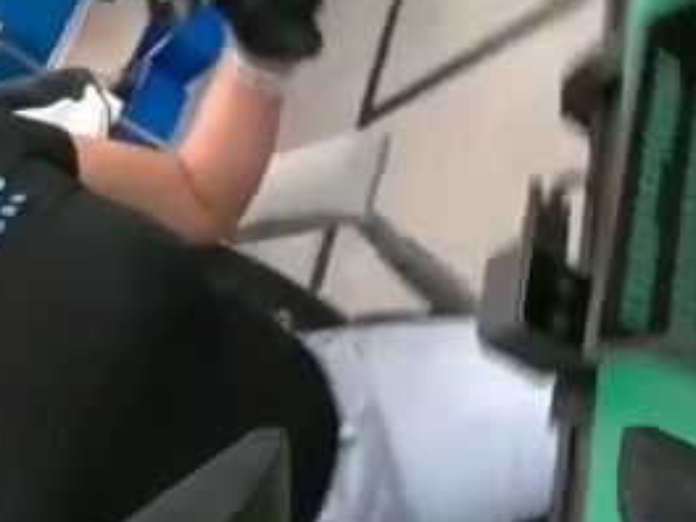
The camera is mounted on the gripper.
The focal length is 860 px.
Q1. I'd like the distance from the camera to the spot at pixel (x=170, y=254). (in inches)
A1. about 22.6 inches

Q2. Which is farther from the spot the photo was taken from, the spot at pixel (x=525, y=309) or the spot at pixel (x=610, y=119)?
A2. the spot at pixel (x=610, y=119)

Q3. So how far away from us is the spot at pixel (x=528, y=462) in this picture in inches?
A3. about 22.3 inches

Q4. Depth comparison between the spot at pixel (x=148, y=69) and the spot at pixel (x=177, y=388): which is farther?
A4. the spot at pixel (x=148, y=69)

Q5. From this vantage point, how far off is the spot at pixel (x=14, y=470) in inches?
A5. about 18.8 inches

